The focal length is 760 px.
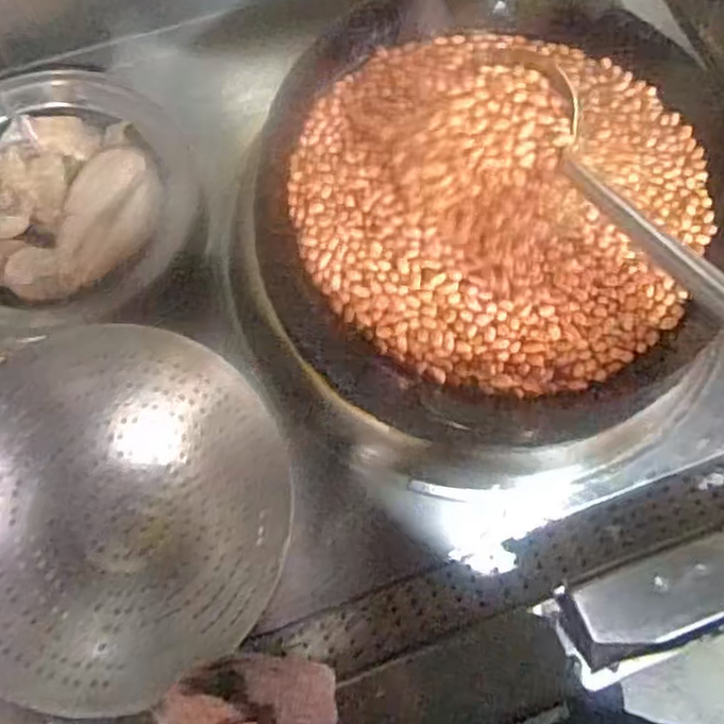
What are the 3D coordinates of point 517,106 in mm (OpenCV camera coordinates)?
(119, -195, 562)

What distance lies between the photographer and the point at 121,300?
0.77 metres

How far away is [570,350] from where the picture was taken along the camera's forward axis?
62.7 cm

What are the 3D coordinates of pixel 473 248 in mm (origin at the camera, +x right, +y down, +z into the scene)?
(89, -91, 597)

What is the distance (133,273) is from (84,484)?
0.21 metres

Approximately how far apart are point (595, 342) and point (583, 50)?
32.2 centimetres

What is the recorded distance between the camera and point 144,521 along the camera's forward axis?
0.72 metres

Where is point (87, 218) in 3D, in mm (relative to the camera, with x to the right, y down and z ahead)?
(-273, -144, 749)

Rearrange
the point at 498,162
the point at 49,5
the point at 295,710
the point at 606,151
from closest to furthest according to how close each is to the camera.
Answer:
the point at 295,710, the point at 498,162, the point at 606,151, the point at 49,5

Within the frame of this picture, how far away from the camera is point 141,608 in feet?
2.25

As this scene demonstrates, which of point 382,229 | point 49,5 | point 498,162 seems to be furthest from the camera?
point 49,5

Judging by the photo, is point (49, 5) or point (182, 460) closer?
point (182, 460)

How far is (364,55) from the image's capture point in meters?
0.72

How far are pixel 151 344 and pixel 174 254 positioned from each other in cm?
13.8

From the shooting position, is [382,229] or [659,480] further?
[659,480]

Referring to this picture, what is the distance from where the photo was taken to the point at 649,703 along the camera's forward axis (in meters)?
1.47

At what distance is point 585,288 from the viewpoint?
64.1cm

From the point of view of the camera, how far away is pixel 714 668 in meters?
1.49

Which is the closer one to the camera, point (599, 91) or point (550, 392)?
point (550, 392)

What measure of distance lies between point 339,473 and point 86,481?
0.777 ft

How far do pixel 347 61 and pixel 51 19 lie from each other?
451 millimetres

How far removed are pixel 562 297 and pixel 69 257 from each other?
1.557 ft

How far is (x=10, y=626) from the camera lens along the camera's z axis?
0.65 metres
